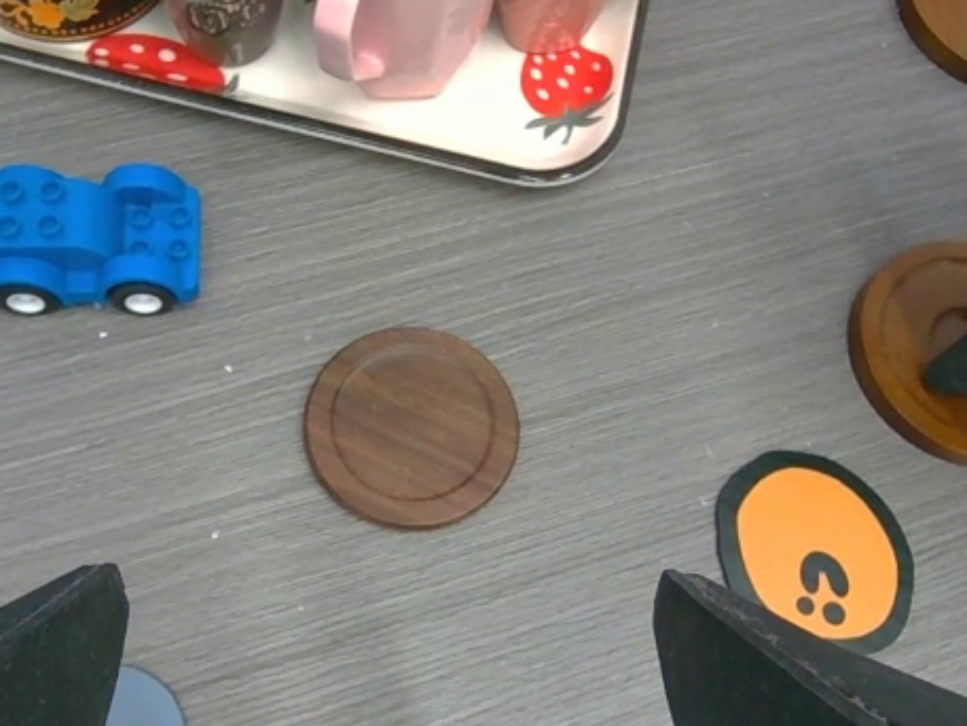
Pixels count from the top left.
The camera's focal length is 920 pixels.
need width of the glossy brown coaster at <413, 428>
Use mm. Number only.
89

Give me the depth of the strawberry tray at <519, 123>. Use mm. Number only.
436

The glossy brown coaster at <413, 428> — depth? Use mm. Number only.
382

